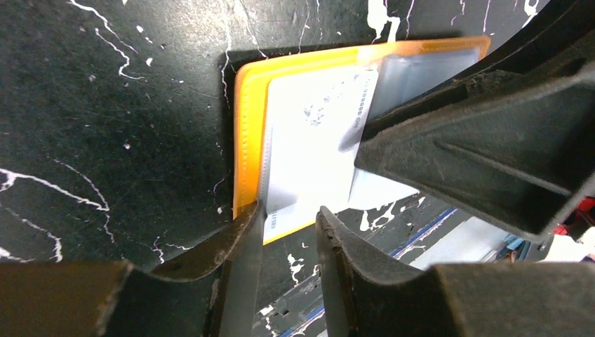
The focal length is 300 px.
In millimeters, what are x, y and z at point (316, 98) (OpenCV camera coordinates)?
(10, -30, 126)

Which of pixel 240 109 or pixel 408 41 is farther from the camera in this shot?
pixel 408 41

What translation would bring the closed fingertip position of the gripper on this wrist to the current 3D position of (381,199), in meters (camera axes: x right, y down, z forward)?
(0.060, 0.001, 0.048)

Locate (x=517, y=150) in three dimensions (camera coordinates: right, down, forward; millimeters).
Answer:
(89, -8, 118)

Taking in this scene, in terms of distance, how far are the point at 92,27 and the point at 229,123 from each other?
52 mm

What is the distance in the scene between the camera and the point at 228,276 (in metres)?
0.07

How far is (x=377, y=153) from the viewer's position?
0.447 ft

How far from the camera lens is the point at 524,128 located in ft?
0.37

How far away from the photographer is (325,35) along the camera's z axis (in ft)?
0.40

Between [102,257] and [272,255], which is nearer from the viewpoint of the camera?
[102,257]

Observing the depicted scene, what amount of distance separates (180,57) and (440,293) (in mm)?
95

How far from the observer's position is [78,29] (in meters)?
0.08

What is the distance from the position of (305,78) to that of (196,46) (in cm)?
4.2

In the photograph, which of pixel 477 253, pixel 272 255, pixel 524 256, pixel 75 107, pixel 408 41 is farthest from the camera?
pixel 524 256

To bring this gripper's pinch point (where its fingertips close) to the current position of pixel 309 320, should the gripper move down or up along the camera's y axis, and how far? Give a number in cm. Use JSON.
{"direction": "down", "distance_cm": 12.1}

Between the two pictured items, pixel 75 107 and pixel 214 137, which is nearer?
pixel 75 107

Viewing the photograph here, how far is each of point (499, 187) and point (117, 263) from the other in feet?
0.47

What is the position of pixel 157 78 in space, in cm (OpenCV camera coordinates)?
(-4.2, -2.9, 9.5)

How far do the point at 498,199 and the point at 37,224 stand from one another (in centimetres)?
17.6

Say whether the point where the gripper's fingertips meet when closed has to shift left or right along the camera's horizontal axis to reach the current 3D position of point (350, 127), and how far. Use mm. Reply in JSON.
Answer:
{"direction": "right", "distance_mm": 31}

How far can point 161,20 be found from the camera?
0.285 ft

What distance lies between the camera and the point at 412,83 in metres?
0.15

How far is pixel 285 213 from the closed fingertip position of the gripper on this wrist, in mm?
10

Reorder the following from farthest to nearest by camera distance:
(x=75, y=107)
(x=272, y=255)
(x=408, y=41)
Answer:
(x=272, y=255) > (x=408, y=41) > (x=75, y=107)

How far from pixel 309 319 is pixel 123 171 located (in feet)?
0.77

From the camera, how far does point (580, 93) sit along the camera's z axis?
4.01 inches

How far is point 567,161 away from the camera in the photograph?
0.11 meters
